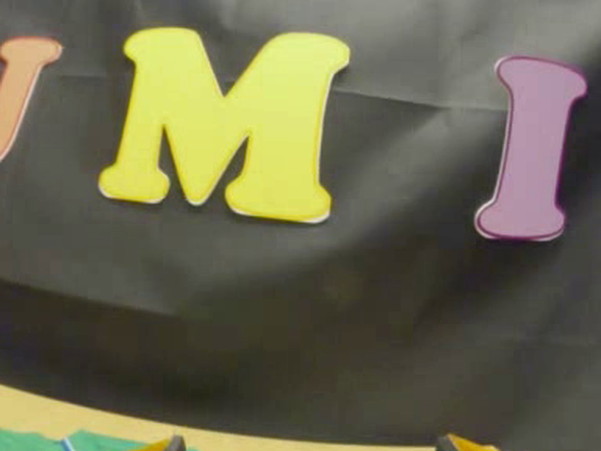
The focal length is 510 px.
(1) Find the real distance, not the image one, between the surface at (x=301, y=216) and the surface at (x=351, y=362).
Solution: about 24.9 cm
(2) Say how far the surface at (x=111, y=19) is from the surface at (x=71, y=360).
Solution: about 62.3 cm
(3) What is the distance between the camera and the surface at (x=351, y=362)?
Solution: about 69.8 cm
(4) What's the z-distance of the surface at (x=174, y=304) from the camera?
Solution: about 68.2 cm
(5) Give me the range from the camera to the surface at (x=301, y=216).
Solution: about 68.8 cm
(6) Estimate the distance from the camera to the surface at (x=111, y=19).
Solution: about 73.1 cm
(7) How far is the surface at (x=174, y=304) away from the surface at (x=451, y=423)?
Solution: about 46.5 cm
